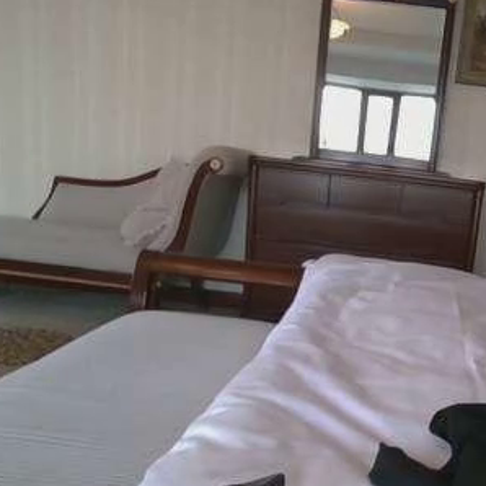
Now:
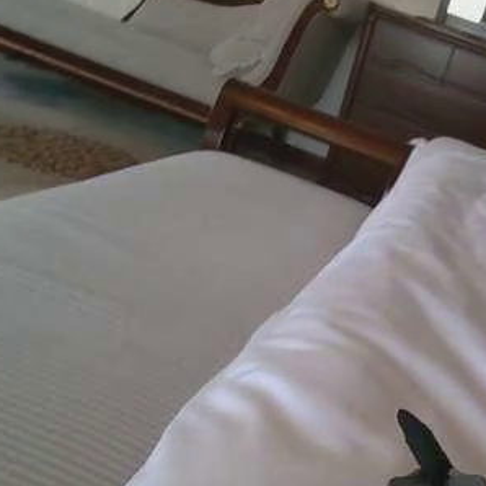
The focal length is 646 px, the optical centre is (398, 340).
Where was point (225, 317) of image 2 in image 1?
[175, 428]
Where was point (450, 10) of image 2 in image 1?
[321, 145]
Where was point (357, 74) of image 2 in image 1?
[253, 216]
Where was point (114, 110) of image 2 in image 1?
[40, 297]
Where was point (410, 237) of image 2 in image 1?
[293, 335]
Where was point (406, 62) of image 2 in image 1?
[293, 197]
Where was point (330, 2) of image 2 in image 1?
[215, 165]
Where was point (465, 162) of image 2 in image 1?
[343, 271]
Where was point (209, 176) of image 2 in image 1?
[141, 332]
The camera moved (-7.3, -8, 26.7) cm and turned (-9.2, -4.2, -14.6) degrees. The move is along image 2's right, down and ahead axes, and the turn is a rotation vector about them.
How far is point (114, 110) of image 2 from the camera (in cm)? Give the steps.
In image 1: (40, 297)
Lens distortion: small
Corrected for the turn = (40, 297) rotated by (9.2, 4.2, 14.6) degrees = (123, 111)
Disparity in x = 123 − 114 = 9 px, too small to triangulate
Estimated depth ≈ 316.9 cm
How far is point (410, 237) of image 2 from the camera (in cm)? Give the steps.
In image 1: (293, 335)
Lens distortion: small
Corrected for the turn = (293, 335) rotated by (9.2, 4.2, 14.6) degrees = (357, 211)
Disparity in x = 357 − 410 = -53 px
Pixels from centre = 357 − 398 = -41 px
Depth = (focal length × move right − pixels from centre × move ahead) / disparity = (646 × (-7.3) − (-41) × 26.7) / (-53) = (-4715.8 − (-1094.7)) / (-53) = -3621.1 / (-53) = 68.3 cm
